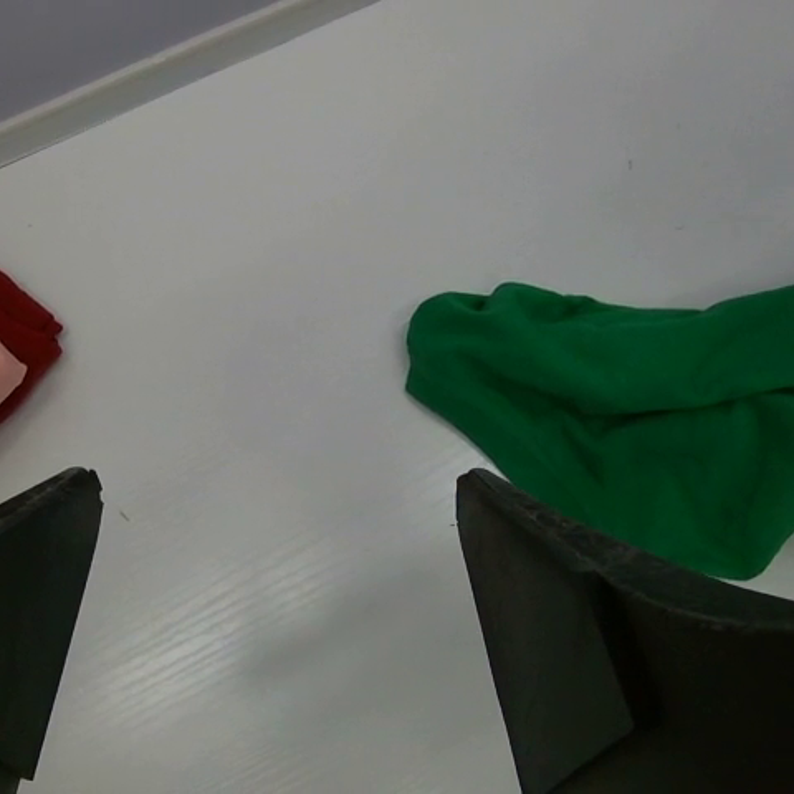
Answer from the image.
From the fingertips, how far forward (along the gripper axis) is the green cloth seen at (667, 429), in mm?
About 103 millimeters
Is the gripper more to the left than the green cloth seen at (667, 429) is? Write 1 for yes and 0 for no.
1
